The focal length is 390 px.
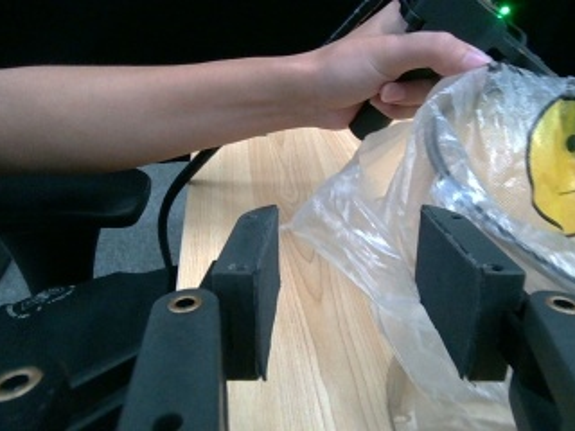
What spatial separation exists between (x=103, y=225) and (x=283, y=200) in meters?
0.178

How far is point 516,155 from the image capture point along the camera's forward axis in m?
0.165

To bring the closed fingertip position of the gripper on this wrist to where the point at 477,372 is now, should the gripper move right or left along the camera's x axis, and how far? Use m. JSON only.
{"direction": "right", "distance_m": 0.021}

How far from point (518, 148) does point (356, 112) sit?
0.445ft

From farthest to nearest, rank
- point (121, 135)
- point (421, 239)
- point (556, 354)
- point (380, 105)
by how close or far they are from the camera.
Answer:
point (121, 135), point (380, 105), point (421, 239), point (556, 354)

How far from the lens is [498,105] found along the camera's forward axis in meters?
0.169

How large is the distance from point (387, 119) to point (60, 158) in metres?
0.264

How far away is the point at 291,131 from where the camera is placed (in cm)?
49.2

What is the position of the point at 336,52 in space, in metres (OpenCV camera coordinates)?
(0.032, -0.104, 0.248)

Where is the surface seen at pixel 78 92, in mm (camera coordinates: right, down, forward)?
(-159, -94, 309)

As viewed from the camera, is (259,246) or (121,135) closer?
(259,246)

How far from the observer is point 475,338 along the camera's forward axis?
7.3 cm

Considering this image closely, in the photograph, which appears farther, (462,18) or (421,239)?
(462,18)

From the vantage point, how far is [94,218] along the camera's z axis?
0.387 metres

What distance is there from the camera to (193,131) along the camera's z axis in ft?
1.028

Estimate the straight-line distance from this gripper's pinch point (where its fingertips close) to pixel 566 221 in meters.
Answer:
0.118

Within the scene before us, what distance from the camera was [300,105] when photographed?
0.281 meters

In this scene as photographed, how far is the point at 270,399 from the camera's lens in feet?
0.718

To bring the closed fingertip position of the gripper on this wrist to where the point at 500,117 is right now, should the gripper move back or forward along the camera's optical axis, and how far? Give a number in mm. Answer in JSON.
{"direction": "forward", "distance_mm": 56}

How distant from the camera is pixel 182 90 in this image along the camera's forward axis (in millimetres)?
298

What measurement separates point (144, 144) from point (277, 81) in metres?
0.123

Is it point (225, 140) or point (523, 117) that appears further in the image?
point (225, 140)

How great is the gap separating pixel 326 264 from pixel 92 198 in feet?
0.811

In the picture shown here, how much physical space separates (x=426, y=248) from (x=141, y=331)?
29.0cm

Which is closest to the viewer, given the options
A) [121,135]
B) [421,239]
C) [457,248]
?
[457,248]

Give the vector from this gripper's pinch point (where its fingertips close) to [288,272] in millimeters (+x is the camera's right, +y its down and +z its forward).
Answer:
(-16, 36, 186)

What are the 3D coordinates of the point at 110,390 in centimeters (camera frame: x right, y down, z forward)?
(-2.8, 2.8, 6.5)
